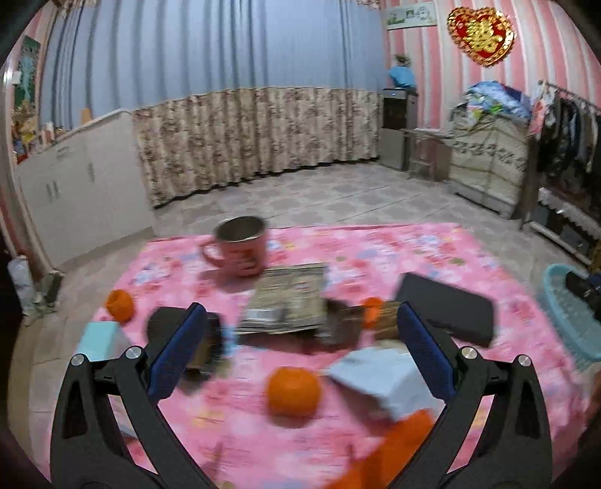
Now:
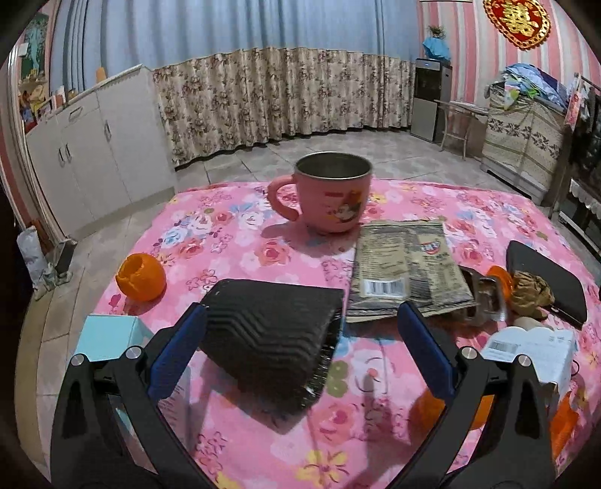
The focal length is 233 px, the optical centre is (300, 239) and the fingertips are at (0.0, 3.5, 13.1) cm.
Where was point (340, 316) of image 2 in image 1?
[221, 330]
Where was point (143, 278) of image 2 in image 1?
[120, 306]
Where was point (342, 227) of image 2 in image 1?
[246, 272]
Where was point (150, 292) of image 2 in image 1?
[124, 316]
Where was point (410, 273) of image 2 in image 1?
[280, 304]
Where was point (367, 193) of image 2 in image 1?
[265, 247]
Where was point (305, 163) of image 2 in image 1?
[225, 227]
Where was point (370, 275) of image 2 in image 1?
[255, 305]
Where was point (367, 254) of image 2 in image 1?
[259, 291]
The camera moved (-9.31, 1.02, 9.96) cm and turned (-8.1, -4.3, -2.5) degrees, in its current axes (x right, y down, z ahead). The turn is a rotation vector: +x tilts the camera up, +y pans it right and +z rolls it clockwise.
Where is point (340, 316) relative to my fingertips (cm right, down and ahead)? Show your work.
Match in image 1: (221, 330)
Lens distortion: too large to triangulate
Depth ≈ 13.6 cm
Right of the camera ≈ 2.5 cm
Down from the camera ≈ 4.7 cm
From the fingertips = (right, down, depth) − fingertips = (2.5, 4.7, 13.6) − (0.0, 3.5, 13.1) = (2.5, 1.2, 0.5) cm
Between the fingers? maybe
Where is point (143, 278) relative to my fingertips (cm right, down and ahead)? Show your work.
Match in image 1: (120, 306)
Lens distortion: too large to triangulate
Depth ≈ 16.5 cm
Right of the camera ≈ -13.5 cm
Down from the camera ≈ 3.3 cm
From the fingertips = (right, down, depth) − fingertips = (-13.5, 3.3, 16.5) − (0.0, 3.5, 13.1) = (-13.5, -0.2, 3.4) cm
Between the fingers? no
